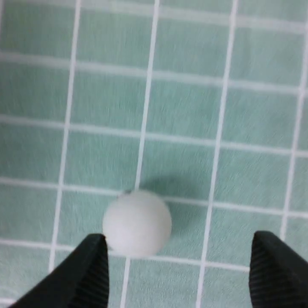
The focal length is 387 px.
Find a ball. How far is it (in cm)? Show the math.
Location: (137, 222)
Opposite edges: (102, 223), (171, 223)
Apparent span = 171 - 102 = 69 px
True span: about 4.1 cm
Distance = focal length * true span / apparent span = 387 * 4.1 / 69 = 23.0 cm
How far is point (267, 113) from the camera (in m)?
0.25
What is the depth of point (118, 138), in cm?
25.1
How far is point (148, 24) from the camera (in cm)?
24.8
